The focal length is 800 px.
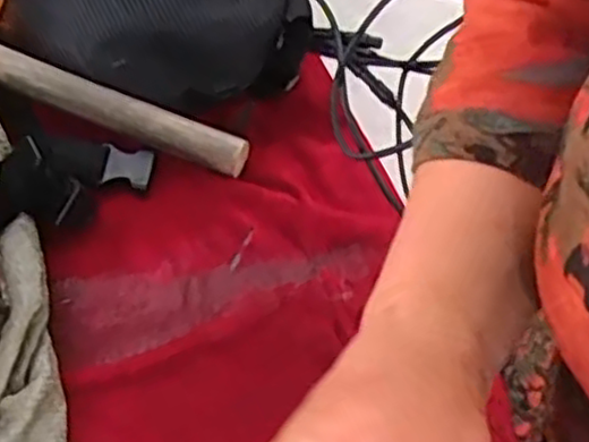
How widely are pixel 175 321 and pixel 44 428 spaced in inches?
4.38

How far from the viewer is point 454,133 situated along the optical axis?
315mm

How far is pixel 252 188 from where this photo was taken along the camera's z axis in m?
0.570

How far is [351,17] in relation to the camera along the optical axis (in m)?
2.317

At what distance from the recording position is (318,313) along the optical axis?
50.6 centimetres

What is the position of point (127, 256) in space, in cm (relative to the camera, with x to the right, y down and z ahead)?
(-11.3, 2.4, 52.9)

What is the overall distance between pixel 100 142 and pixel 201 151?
78 millimetres

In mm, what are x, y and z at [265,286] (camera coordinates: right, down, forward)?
(-20, 43, 523)

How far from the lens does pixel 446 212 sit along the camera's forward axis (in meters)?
0.294

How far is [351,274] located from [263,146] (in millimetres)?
125

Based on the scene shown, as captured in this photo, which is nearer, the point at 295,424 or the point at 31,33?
the point at 295,424

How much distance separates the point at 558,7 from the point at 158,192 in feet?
1.071

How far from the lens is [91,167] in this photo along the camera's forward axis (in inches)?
22.38

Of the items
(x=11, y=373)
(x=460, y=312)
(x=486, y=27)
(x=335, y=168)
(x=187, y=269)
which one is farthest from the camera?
(x=335, y=168)

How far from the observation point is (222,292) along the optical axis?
51.6 centimetres

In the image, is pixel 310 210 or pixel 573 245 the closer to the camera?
pixel 573 245

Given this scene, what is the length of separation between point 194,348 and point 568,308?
28.2cm

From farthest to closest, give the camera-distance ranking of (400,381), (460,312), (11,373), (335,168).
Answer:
(335,168)
(11,373)
(460,312)
(400,381)

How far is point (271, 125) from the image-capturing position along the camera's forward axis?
24.61 inches

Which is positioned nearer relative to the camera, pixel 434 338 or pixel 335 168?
pixel 434 338

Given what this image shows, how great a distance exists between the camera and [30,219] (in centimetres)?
51.5

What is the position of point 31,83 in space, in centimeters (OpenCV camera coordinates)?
(-19.8, -10.4, 58.8)
